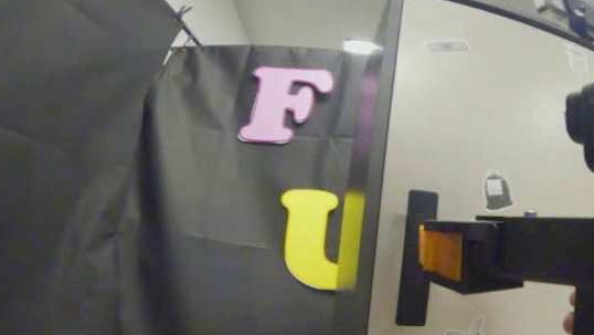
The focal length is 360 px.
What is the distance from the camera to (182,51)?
1.311m

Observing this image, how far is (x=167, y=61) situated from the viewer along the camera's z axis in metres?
1.276

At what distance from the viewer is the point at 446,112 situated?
0.393m

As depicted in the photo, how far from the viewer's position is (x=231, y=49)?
4.374 ft

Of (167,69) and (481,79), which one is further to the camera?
(167,69)

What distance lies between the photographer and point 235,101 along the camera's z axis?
1236 millimetres

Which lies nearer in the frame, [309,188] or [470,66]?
[470,66]

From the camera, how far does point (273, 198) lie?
108.6cm

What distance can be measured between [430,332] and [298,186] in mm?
810

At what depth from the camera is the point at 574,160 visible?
36.3 cm

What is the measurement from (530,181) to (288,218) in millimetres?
773

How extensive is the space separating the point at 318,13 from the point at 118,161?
87.55 inches

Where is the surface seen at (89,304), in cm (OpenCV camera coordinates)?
(-58.0, 36.5, 76.2)

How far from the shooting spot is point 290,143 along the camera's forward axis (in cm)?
117.1

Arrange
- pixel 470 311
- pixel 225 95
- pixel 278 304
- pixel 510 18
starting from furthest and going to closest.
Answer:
pixel 225 95
pixel 278 304
pixel 510 18
pixel 470 311

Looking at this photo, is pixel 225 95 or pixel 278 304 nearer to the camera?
pixel 278 304

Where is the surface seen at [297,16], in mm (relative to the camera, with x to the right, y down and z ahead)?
(-65, -1416, 2680)

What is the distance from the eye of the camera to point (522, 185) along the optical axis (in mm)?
361

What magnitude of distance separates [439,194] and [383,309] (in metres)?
0.158

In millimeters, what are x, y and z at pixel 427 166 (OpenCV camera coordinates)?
(145, -4, 377)

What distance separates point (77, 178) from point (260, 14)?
2.389 metres

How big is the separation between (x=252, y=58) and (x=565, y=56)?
3.630 ft

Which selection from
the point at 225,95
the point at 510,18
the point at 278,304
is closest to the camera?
the point at 510,18
